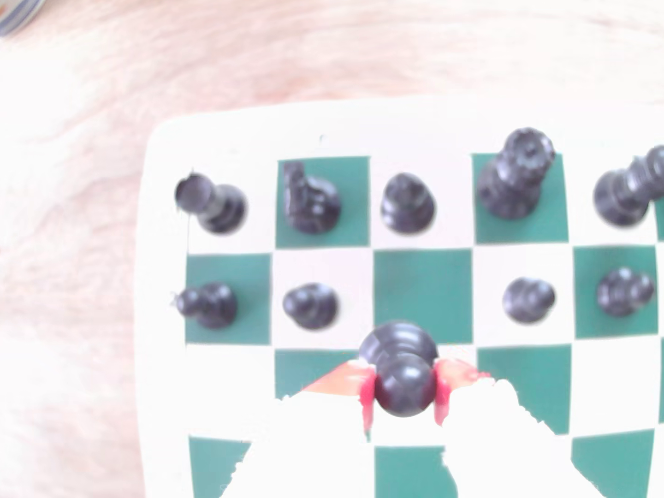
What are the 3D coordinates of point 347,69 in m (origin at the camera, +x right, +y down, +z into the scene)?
(0.005, -0.075, 0.227)

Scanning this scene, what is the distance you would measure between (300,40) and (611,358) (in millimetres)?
184

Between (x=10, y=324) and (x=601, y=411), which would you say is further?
(x=10, y=324)

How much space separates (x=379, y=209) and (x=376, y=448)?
9.1 cm

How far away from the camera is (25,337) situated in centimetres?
23.8

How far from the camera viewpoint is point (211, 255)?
0.224 m

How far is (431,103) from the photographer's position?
0.218 meters

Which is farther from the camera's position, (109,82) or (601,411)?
(109,82)

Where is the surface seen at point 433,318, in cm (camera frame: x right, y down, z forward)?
(3.7, 2.6, 20.5)

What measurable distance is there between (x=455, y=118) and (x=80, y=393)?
0.202 metres

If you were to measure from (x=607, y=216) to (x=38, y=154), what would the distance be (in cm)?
26.7

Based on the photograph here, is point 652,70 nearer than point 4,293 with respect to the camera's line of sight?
Yes

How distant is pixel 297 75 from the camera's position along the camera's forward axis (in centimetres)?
23.0

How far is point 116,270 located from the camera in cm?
23.2

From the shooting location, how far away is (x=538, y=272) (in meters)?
0.201

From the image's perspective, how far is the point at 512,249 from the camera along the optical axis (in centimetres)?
20.4

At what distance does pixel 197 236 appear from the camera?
226 mm
